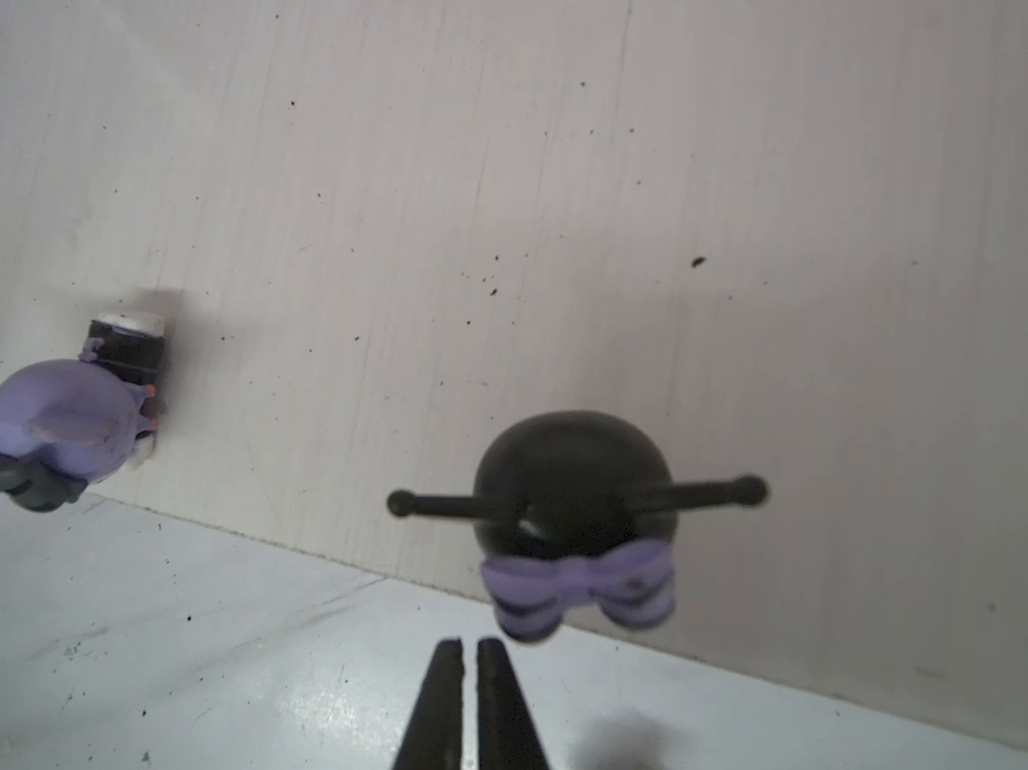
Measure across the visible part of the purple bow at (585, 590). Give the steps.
True size ≈ 2.8 cm
Opposite edges: (493, 601), (673, 580)
Size in pixels = √((673 − 493)² + (601 − 580)²) = 181 px
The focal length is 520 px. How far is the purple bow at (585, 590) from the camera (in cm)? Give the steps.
Depth = focal length × true size ÷ size in pixels = 520 × 2.8 ÷ 181 = 8.0 cm
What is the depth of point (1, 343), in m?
0.18
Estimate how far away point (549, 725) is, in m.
0.19
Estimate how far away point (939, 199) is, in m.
0.12
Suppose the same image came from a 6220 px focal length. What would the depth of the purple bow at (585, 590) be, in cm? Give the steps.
Depth = focal length × true size ÷ size in pixels = 6220 × 2.8 ÷ 181 = 96.2 cm
